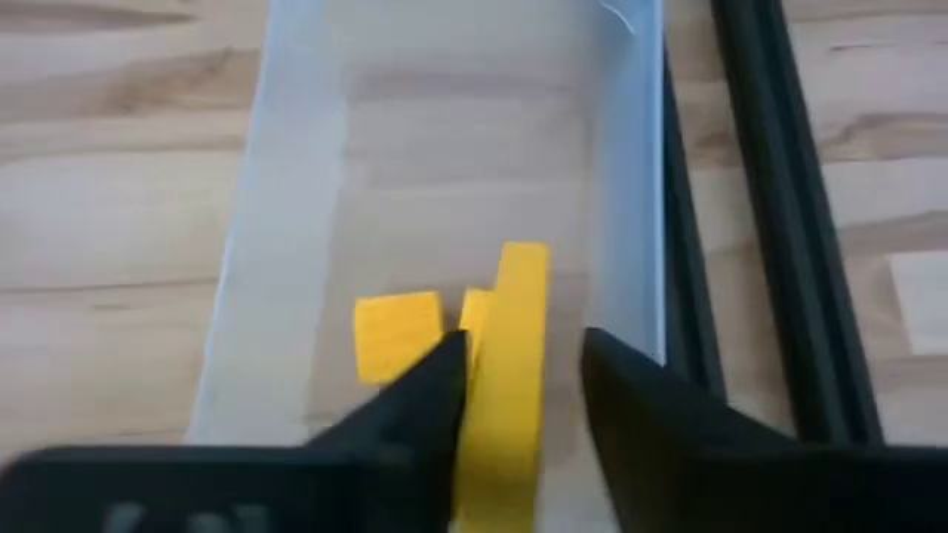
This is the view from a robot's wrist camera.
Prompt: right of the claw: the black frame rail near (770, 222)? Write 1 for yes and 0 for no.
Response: 1

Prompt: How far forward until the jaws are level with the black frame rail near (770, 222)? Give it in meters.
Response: 0.093

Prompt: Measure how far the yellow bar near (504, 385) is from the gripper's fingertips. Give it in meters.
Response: 0.010

